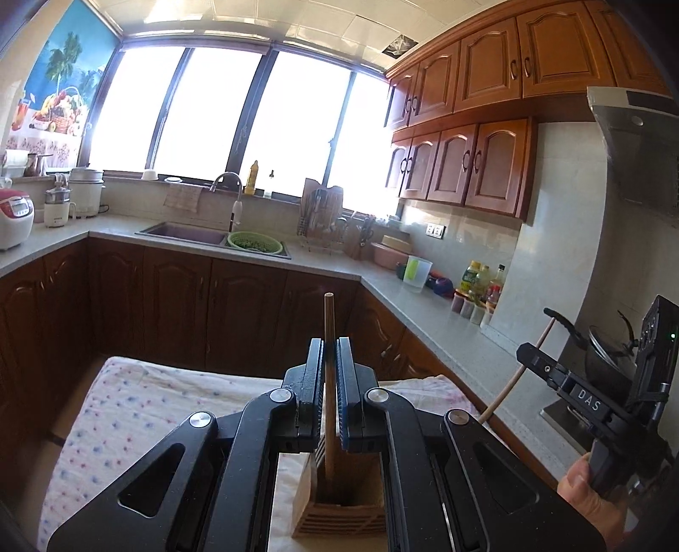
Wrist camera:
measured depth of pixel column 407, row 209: 199 cm
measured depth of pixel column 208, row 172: 162 cm
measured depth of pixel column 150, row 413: 30 cm
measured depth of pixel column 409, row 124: 130 cm
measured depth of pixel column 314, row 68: 153 cm
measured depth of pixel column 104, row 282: 97 cm
